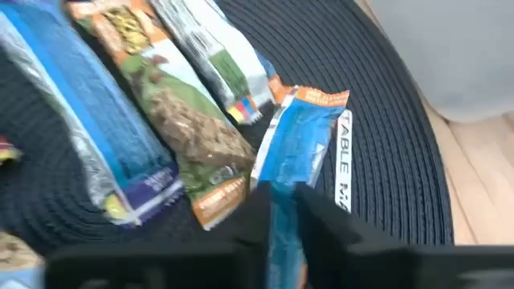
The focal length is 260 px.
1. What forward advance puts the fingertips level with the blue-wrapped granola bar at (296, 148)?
1cm
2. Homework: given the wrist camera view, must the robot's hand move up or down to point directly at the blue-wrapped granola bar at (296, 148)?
up
